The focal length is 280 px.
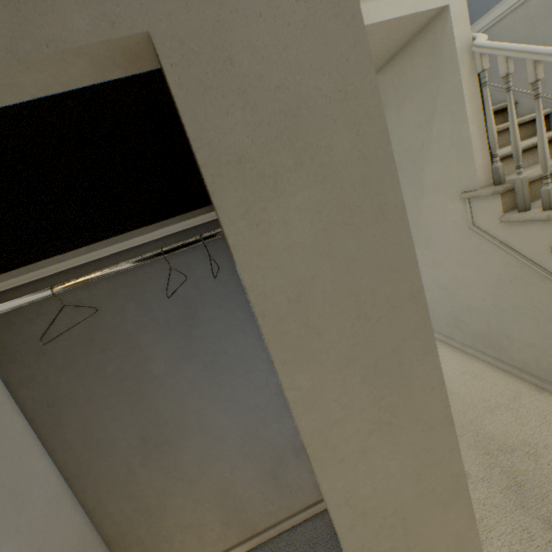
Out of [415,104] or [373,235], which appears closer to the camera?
[373,235]

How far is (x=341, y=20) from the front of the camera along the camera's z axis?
0.58 metres

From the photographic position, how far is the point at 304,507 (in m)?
1.61

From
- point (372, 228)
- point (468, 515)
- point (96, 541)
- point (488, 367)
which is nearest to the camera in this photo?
point (372, 228)

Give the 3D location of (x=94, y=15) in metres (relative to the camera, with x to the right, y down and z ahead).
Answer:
(-0.32, -0.46, 0.49)

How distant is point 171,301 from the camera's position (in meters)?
1.27

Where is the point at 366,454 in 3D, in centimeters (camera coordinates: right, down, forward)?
(25, 49, 77)

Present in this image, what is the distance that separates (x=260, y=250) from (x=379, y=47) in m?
2.03

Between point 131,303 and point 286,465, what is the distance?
3.97 ft

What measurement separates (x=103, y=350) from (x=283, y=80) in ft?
4.17

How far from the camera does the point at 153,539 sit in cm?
143

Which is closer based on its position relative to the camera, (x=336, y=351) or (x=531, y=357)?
(x=336, y=351)

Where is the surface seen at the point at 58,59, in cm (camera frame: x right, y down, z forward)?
(-40, -39, 50)

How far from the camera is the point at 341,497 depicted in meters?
0.77

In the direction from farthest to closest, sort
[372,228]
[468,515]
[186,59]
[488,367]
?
[488,367]
[468,515]
[372,228]
[186,59]

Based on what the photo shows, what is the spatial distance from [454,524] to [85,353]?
1528mm

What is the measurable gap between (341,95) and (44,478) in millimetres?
1806

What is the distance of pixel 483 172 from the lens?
5.95ft

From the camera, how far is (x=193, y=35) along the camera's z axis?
1.73ft

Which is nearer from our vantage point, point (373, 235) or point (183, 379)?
point (373, 235)

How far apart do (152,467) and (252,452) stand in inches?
19.7

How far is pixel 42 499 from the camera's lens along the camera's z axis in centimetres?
115

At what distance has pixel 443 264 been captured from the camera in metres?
2.36
